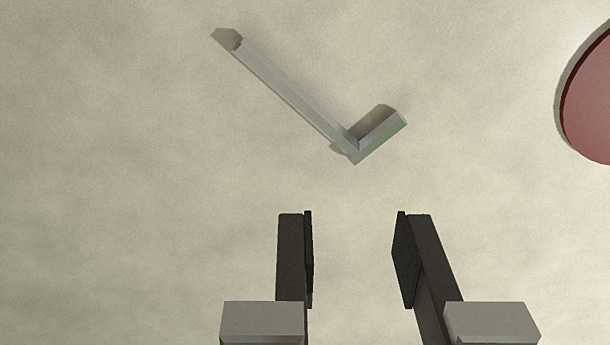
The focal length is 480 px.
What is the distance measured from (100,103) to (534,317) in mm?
313

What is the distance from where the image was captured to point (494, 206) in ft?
0.915

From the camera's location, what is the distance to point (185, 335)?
1.100ft

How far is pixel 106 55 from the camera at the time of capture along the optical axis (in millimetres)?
218

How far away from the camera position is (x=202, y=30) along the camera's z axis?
0.700 ft

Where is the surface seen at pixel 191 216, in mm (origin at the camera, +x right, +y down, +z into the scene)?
(-65, 25, 274)

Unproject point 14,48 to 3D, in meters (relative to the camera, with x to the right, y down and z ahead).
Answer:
(-0.131, -0.056, 0.214)

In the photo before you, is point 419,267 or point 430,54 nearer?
point 419,267

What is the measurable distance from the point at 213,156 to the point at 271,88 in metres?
0.050

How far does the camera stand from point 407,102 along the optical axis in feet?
0.780

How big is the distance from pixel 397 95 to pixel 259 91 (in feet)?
0.222

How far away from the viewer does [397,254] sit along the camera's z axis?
143 mm

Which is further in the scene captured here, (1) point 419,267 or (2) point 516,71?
(2) point 516,71

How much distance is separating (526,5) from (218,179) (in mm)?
172

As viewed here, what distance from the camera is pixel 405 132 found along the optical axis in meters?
0.248

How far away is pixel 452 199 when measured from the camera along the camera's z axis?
27.5cm
